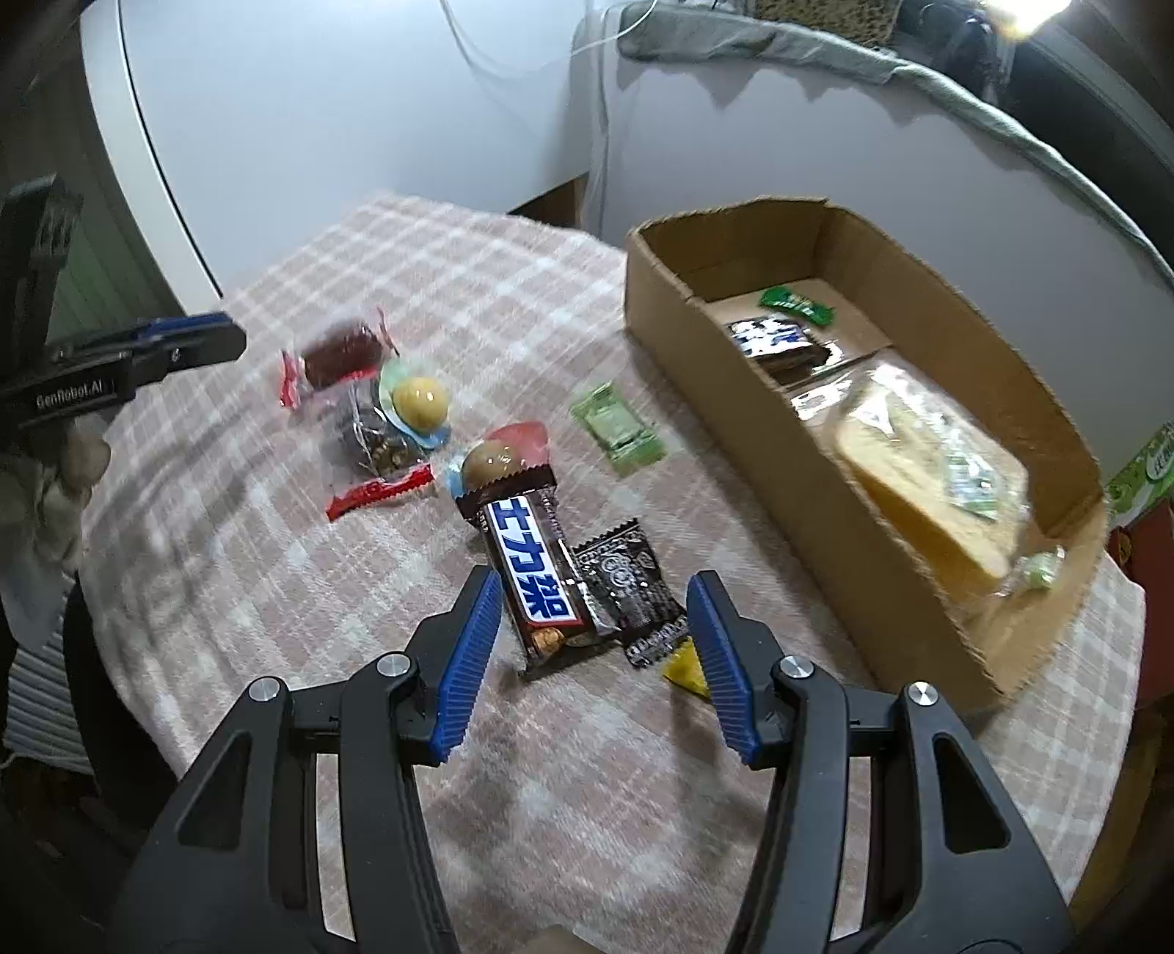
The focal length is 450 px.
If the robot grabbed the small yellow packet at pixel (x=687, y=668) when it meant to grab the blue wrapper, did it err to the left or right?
Right.
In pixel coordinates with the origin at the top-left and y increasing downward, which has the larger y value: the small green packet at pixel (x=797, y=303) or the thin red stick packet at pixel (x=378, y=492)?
The thin red stick packet.
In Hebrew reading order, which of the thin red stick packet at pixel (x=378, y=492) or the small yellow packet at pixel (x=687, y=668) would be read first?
The small yellow packet.
